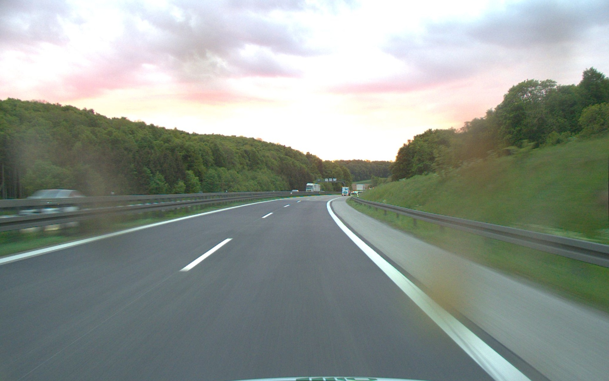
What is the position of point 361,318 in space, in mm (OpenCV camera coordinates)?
(621, 1509, 6171)

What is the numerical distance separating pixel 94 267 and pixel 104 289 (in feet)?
7.84

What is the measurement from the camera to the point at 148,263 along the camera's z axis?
1041cm

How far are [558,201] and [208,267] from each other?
1120cm

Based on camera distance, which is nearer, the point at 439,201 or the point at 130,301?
the point at 130,301

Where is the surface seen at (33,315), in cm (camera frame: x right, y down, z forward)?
(-329, 145, 610)

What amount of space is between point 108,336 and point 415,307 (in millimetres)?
3817

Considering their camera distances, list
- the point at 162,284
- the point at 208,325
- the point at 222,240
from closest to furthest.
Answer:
the point at 208,325 < the point at 162,284 < the point at 222,240

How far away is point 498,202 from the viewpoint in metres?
21.1

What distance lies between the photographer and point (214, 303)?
6.84 m

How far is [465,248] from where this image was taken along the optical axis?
499 inches

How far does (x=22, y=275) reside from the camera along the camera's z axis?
8.77 m

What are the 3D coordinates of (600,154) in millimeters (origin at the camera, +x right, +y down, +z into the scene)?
(10387, -1135, 18253)

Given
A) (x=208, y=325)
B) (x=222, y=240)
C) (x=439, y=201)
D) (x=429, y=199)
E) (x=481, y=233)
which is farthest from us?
(x=429, y=199)

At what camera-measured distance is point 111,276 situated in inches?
353

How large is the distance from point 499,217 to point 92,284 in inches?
582

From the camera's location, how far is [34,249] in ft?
40.5

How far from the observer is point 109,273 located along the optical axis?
362 inches

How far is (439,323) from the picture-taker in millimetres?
6225

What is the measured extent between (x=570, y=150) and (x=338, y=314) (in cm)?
2064

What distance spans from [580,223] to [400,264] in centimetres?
560

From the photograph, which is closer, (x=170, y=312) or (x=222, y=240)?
(x=170, y=312)

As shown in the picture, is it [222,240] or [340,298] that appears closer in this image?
[340,298]
